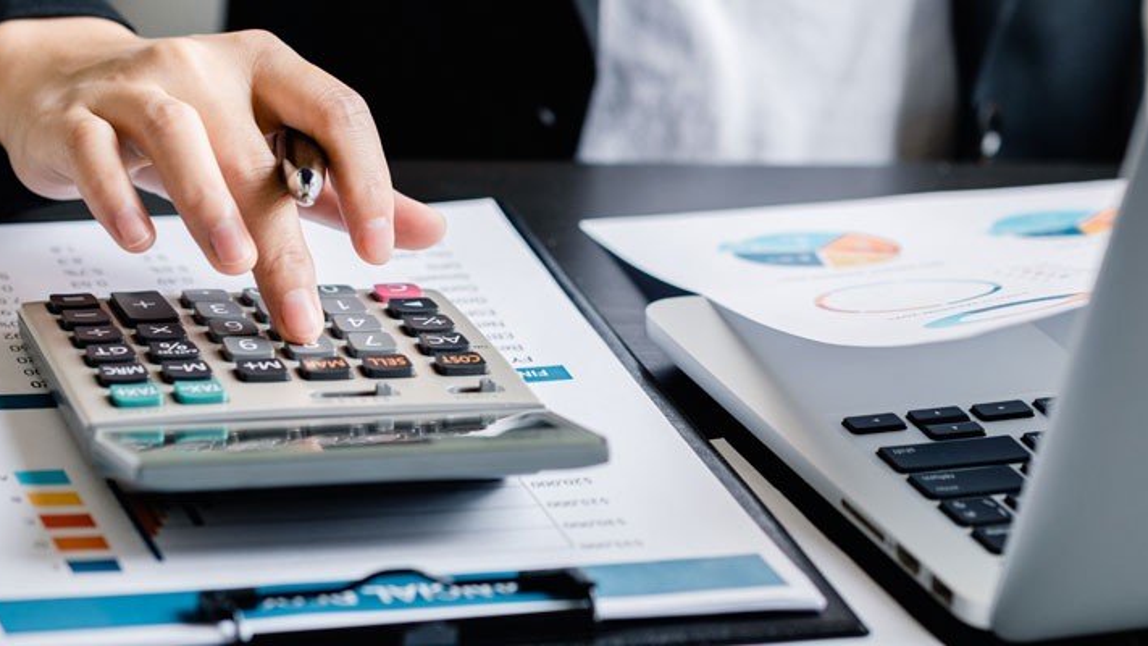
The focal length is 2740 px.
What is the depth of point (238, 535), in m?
0.716
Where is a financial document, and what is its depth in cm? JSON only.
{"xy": [884, 259], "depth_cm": 100.3}
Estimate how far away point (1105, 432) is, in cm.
66.0
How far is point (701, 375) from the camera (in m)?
0.850
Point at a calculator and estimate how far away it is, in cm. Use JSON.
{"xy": [293, 394], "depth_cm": 76.8}
